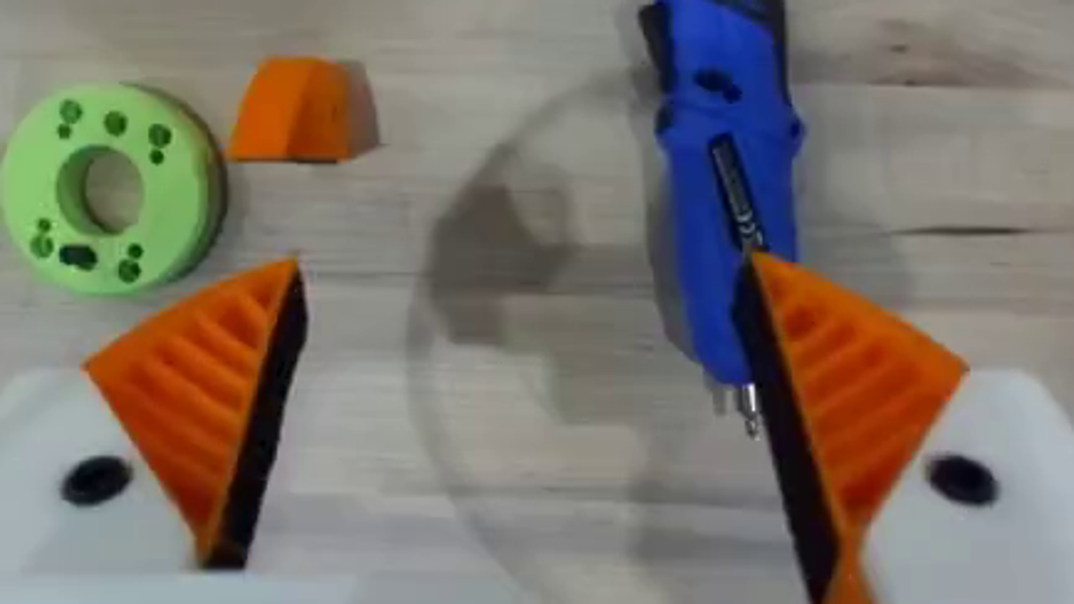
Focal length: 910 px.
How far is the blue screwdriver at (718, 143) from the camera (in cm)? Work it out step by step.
Physical size: about 5.4 cm
Opposite edges: (664, 151), (803, 131)
Size in pixels = sqrt((803 - 664)^2 + (151 - 131)^2) = 140 px
Depth = focal length * physical size / size in pixels = 910 * 5.4 / 140 = 35.1 cm
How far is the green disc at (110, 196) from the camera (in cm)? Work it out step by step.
Physical size: about 8.6 cm
Opposite edges: (110, 85), (110, 293)
Size in pixels = 293 - 85 = 208 px
Depth = focal length * physical size / size in pixels = 910 * 8.6 / 208 = 37.6 cm
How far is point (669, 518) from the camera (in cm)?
38.9
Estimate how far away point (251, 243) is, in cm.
39.1
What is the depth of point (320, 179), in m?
0.39
